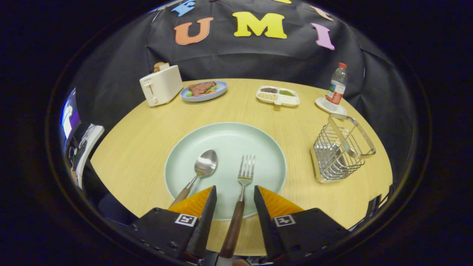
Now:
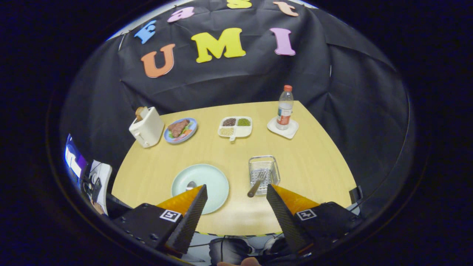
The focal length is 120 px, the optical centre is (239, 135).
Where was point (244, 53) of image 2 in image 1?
[285, 36]
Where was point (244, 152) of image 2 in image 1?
[294, 121]
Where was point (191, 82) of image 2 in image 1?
[224, 52]
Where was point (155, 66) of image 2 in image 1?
[187, 34]
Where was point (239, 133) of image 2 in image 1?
[284, 101]
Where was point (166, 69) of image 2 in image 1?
[199, 38]
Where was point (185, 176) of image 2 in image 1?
[202, 138]
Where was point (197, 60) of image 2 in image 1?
[235, 34]
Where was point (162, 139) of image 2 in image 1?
[177, 97]
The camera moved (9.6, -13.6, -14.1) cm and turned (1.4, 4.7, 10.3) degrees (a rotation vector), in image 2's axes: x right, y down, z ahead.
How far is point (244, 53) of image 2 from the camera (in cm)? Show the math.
Match in image 1: (285, 36)
Lens distortion: too large to triangulate
Estimated depth ≈ 61.8 cm
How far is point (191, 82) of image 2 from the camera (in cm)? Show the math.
Match in image 1: (224, 52)
Lens distortion: too large to triangulate
Estimated depth ≈ 73.4 cm
